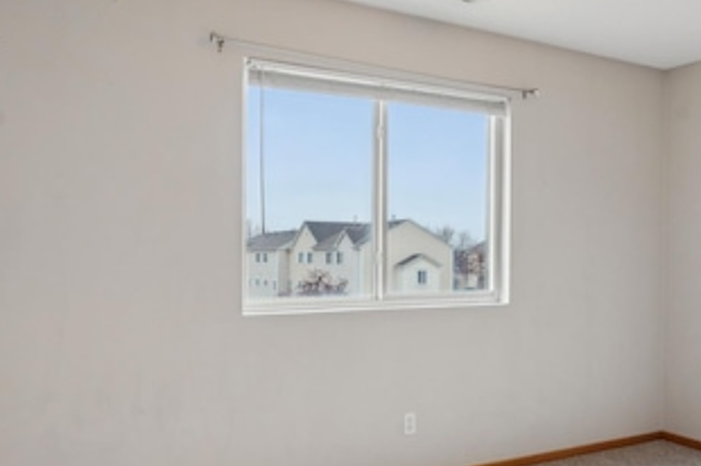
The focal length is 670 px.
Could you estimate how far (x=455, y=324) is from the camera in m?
3.69

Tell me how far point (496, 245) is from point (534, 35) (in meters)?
1.24

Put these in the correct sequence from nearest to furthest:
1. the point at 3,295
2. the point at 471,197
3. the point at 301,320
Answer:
the point at 3,295
the point at 301,320
the point at 471,197

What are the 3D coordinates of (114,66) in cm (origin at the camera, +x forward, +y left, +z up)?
(293, 98, 69)

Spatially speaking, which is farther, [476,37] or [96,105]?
[476,37]

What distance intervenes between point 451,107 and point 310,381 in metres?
1.68

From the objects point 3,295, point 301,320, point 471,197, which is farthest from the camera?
point 471,197

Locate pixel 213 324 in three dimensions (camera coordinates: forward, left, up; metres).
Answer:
(3.07, 0.61, -0.42)

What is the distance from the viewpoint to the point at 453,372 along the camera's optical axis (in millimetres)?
3669

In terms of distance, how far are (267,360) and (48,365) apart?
919 mm

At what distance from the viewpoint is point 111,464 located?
112 inches

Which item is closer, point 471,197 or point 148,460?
point 148,460

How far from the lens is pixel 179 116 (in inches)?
120

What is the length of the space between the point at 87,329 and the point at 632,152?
3.46 metres

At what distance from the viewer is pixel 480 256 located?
3.90 meters

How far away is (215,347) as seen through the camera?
3074mm

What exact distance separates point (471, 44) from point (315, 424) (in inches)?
88.0

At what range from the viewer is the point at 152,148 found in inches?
118

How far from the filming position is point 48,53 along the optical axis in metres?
2.82

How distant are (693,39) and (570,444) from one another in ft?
8.37

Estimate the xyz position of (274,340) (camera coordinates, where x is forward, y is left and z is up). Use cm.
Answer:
(320, 35, -52)

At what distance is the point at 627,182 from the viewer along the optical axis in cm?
434

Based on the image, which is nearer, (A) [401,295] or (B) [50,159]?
(B) [50,159]
